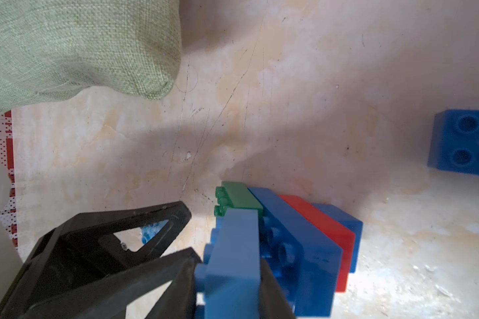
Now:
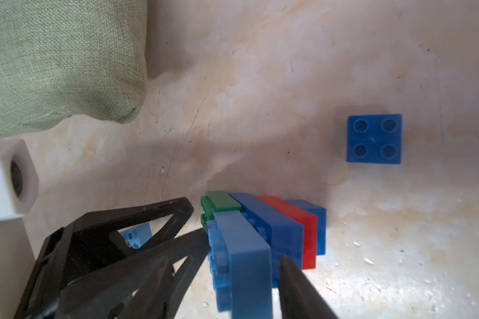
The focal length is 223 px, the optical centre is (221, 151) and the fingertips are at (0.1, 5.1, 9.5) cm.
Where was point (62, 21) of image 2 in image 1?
out of view
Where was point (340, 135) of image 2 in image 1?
[423, 133]
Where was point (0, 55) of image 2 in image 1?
[9, 8]
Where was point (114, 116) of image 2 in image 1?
[142, 90]
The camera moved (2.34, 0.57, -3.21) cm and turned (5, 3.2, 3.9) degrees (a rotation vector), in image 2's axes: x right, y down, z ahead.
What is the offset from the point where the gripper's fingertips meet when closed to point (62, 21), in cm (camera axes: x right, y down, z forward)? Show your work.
In image 1: out of view, so can't triangulate
Depth ≈ 16.5 cm
Right of the camera ≈ -11.9 cm
Down from the camera ≈ -9.1 cm
From the fingertips = (right, down, depth) - fingertips = (-11.9, -9.1, 16.5) - (0.1, 5.1, 9.5) = (-12.0, -14.2, 7.0) cm
Between the fingers? no
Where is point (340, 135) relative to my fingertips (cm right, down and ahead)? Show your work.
In image 1: (423, 133)
Lens distortion: small
Without the rotation = (423, 133) rotated by (-5, -3.2, -3.9) degrees = (399, 140)
Disparity in x = 399 - 340 = 59 px
Pixels from centre = 399 - 221 = 178 px
Depth = (focal length * move right - pixels from centre * move ahead) / disparity = (223 * 2.34 - 178 * (-3.21)) / 59 = (521.82 - (-571.38)) / 59 = 1093.2 / 59 = 18.5 cm
Right of the camera = (x - centre x) * depth / focal length = (340 - 221) * 18.5 / 223 = 9.9 cm
Down from the camera = (y - centre y) * depth / focal length = (135 - 151) * 18.5 / 223 = -1.3 cm
From the fingertips = (right, down, depth) - fingertips = (9.9, -1.3, 18.5) - (0.1, 5.1, 9.5) = (9.8, -6.4, 9.0) cm
Between the fingers? no
